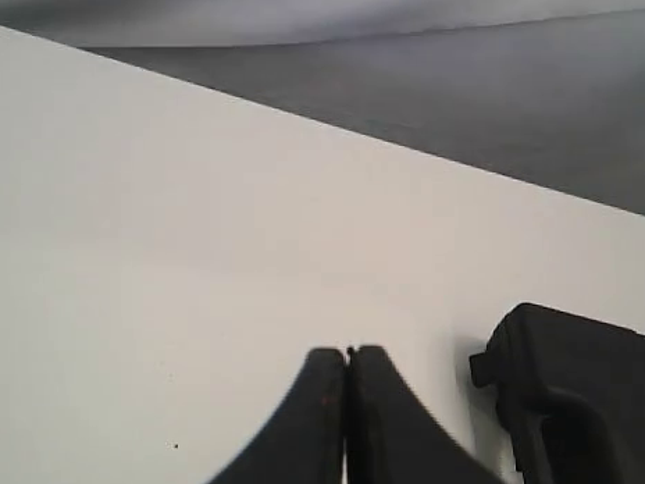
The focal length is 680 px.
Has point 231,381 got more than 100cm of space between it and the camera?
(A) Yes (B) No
B
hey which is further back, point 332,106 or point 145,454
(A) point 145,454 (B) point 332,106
B
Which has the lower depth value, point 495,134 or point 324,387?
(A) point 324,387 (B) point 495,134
A
